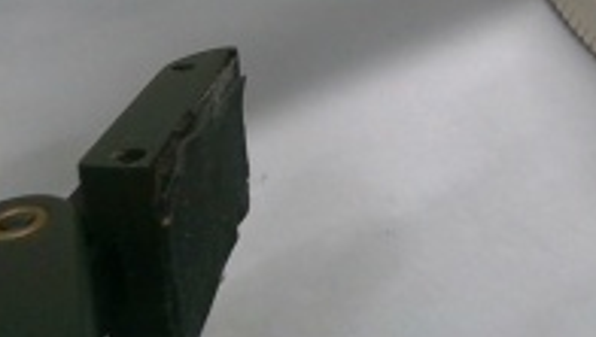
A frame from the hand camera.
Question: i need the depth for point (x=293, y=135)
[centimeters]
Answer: About 15 cm.

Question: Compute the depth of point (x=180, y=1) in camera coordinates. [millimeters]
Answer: Somewhere near 168 mm.

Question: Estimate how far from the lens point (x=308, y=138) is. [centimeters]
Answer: It's about 15 cm away.

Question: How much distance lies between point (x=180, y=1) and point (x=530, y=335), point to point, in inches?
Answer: About 4 in, straight-line.

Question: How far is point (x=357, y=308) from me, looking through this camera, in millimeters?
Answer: 136 mm from the camera.

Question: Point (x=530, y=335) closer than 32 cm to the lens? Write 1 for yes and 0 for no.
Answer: 1

